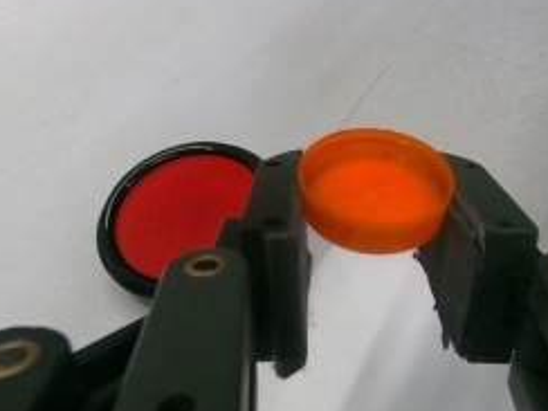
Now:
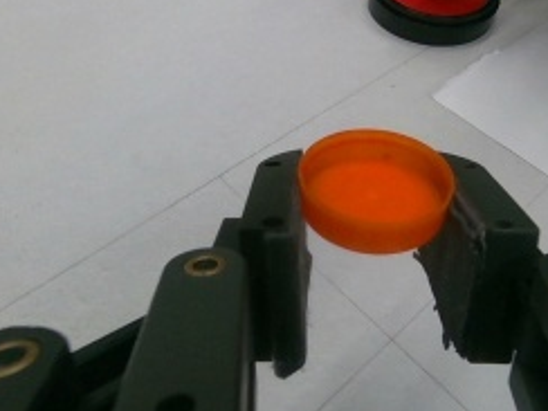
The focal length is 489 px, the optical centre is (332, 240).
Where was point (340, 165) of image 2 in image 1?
moved
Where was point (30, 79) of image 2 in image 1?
out of view
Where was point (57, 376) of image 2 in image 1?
on the gripper
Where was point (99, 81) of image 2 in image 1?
out of view
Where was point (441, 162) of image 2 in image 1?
on the gripper
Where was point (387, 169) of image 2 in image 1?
moved
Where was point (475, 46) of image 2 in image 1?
hidden
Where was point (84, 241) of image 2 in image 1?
out of view
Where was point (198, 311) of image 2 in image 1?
on the gripper
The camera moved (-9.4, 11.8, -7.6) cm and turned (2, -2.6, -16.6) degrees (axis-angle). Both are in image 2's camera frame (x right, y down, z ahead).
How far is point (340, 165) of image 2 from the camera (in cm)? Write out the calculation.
Match in image 1: it moved, so can't triangulate
Depth by eye ~ 11.2 cm
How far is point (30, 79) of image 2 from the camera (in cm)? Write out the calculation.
Match in image 1: out of view, so can't triangulate
Depth by eye ~ 21.6 cm
